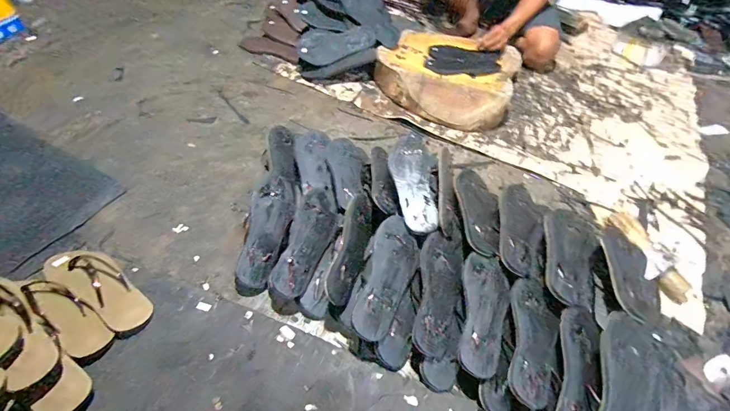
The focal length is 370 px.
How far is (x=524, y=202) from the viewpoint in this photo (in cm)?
82.9

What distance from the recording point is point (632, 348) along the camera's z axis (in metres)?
0.604

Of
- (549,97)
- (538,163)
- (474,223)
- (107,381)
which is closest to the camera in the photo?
(107,381)

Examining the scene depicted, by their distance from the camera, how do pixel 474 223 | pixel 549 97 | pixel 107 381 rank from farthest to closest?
pixel 549 97, pixel 474 223, pixel 107 381

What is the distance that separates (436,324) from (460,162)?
0.520 metres

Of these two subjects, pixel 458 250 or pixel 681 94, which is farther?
pixel 681 94

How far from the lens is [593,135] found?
3.775 feet

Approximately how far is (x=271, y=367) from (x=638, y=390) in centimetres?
60.2

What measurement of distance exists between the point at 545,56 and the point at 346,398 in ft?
4.253

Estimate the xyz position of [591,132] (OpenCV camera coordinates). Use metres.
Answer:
(0.716, -0.229, 1.157)

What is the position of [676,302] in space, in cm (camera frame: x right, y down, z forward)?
(66.8, 20.8, 78.6)

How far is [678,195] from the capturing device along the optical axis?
0.998m

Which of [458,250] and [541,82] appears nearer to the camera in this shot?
[458,250]

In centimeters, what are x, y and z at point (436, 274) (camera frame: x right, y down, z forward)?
(13.6, 13.1, 69.8)

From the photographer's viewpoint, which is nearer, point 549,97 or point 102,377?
point 102,377

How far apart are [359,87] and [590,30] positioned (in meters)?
1.127

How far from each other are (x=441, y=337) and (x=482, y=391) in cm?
10.7

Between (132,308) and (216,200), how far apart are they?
32.8cm

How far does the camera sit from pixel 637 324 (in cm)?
63.1

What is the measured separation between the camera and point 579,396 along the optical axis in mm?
586

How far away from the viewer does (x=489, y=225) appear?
769 mm

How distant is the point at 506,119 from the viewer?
1163 mm

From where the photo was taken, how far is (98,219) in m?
0.780
